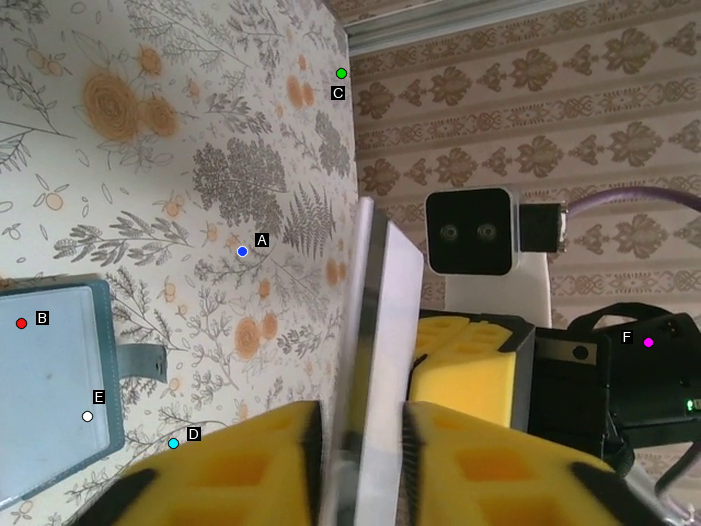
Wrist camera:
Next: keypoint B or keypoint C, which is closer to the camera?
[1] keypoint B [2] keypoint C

1

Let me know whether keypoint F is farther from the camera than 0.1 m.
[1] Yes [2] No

1

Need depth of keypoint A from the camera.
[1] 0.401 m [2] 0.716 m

1

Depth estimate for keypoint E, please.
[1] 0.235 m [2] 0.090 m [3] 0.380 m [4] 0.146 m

1

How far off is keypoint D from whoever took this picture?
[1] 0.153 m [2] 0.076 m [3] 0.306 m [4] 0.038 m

3

